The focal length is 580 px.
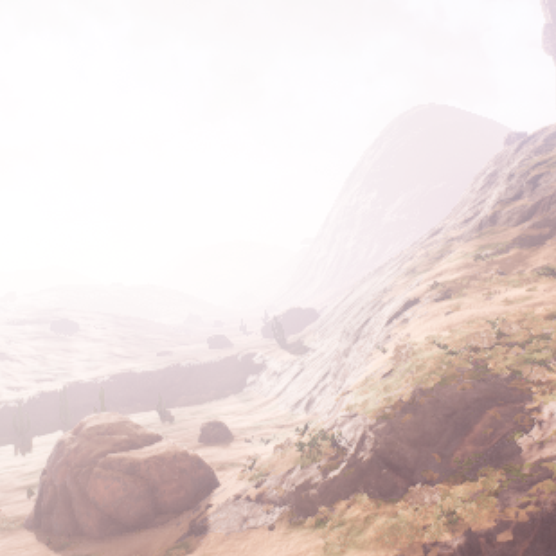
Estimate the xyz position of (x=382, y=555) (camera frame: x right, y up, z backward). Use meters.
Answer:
(3.49, -9.19, -21.24)

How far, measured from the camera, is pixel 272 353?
71820mm

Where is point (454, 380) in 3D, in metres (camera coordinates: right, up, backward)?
(8.11, -4.53, -27.95)

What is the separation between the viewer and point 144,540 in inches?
1105

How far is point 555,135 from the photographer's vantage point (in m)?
66.1

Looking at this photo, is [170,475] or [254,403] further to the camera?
[254,403]

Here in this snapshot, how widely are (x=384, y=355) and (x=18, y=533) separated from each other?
2233cm

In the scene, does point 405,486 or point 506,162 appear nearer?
point 405,486

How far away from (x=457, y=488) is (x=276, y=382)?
140 ft

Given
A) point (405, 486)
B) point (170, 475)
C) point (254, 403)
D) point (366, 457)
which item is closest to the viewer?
point (405, 486)

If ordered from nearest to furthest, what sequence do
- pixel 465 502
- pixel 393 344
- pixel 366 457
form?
pixel 465 502
pixel 366 457
pixel 393 344

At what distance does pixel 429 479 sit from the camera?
24.0 metres

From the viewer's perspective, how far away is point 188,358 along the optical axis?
79.5 m

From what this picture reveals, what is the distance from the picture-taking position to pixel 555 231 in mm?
45746

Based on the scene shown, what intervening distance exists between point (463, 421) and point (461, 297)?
14.4 metres

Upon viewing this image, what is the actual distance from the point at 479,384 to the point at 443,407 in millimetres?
2191

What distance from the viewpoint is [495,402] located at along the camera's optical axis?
26177 mm

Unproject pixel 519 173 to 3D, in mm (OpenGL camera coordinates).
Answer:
(25249, 11254, -60541)

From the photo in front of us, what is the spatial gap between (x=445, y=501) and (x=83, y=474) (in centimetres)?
1850

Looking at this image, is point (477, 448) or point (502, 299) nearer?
point (477, 448)

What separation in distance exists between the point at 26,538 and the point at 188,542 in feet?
36.3

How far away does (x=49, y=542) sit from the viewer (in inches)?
1177

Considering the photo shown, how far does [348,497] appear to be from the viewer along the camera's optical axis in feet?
81.5
